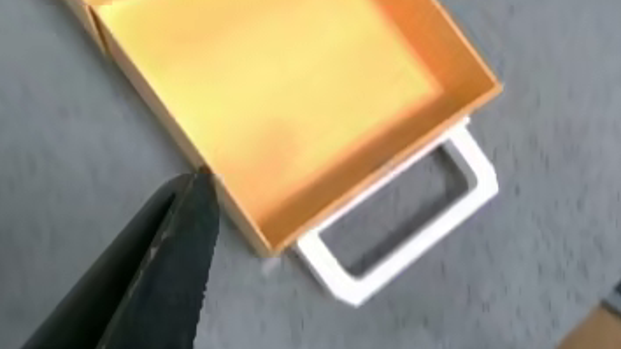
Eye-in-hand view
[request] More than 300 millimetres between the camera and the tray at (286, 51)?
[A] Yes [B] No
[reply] A
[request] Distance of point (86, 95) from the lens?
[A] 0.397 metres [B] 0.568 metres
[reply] A
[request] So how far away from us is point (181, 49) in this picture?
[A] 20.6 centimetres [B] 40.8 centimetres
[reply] B
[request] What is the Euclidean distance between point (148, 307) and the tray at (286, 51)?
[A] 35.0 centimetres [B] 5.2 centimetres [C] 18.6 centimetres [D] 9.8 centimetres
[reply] A
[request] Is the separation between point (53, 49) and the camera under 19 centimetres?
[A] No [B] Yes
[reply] A
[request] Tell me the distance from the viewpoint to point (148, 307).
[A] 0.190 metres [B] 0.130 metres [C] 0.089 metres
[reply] C
